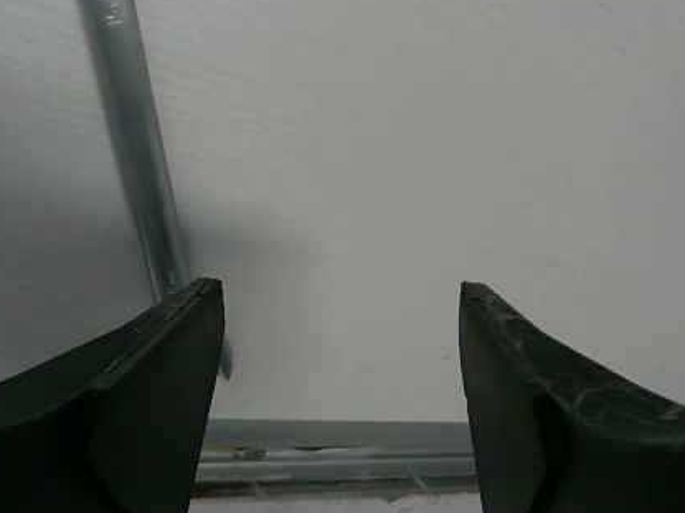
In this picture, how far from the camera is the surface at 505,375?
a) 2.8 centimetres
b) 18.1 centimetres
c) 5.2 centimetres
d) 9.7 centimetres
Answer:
d
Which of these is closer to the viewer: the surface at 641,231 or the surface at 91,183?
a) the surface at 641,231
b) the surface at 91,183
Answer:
b
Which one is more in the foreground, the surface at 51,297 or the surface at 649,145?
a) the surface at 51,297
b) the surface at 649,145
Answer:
a
